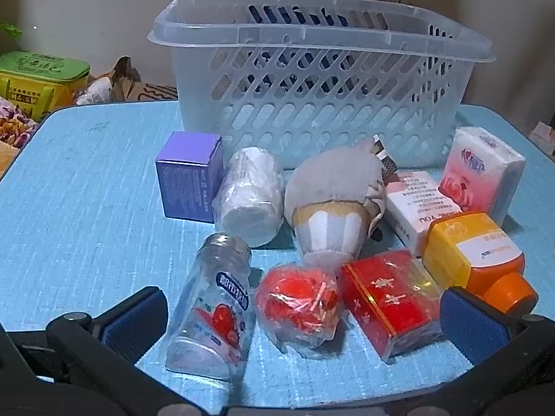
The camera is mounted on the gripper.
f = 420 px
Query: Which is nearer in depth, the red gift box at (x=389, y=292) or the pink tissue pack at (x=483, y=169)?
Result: The nearer one is the red gift box.
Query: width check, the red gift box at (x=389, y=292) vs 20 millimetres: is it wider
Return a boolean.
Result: true
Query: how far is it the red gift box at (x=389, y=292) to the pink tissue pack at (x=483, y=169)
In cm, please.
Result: It's about 12.3 centimetres.
